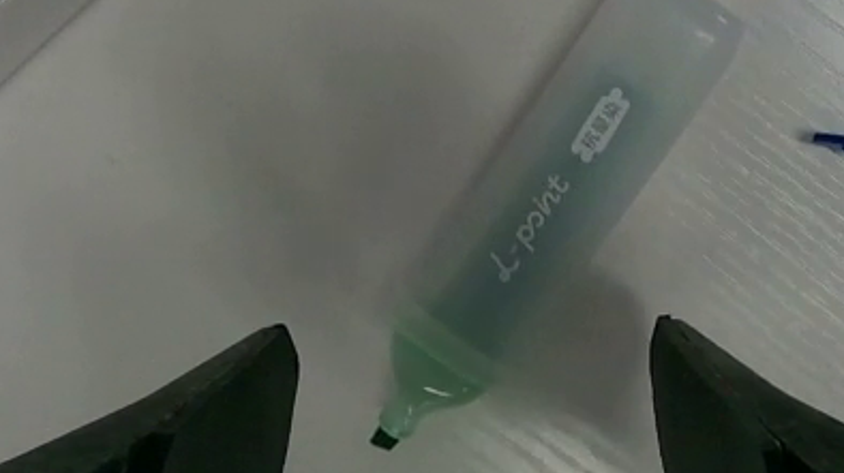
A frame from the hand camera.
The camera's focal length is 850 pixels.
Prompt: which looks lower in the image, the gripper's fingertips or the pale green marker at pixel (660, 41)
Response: The gripper's fingertips.

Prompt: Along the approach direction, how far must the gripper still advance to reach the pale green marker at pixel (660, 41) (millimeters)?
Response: 36

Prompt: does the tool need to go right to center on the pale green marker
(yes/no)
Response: Yes.

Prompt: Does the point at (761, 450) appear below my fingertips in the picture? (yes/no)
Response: Yes.

